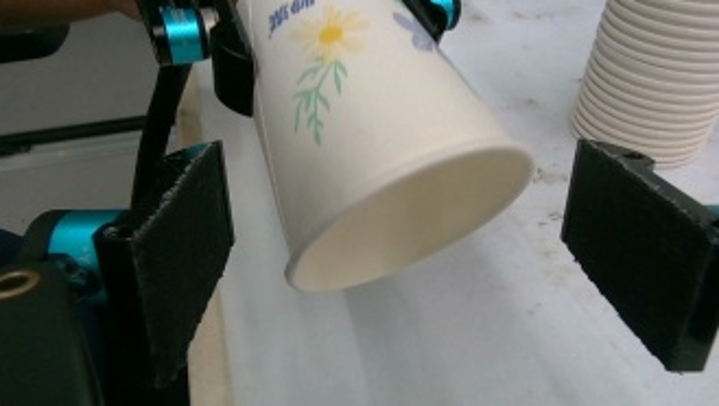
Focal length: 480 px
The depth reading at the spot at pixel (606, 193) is 9 centimetres.
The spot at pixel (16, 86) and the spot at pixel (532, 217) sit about 176 centimetres from each other.
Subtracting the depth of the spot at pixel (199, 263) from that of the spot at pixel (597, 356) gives 9 centimetres.
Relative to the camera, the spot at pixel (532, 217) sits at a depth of 23 centimetres.
